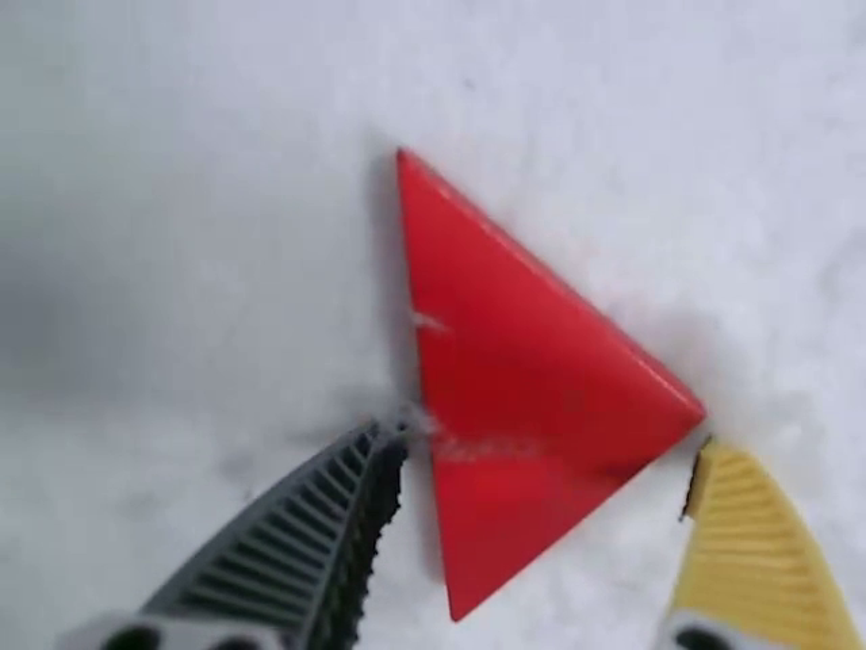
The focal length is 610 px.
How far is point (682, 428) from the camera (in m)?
0.113
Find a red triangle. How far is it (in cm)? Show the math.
Location: (551, 406)
Opposite edges: (423, 386), (651, 358)
Size in pixels = sqrt((651 - 423)^2 + (386 - 358)^2) = 230 px
Physical size ≈ 4.2 cm
Depth = focal length * physical size / size in pixels = 610 * 4.2 / 230 = 11.1 cm
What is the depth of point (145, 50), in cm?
9.2
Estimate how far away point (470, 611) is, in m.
0.135
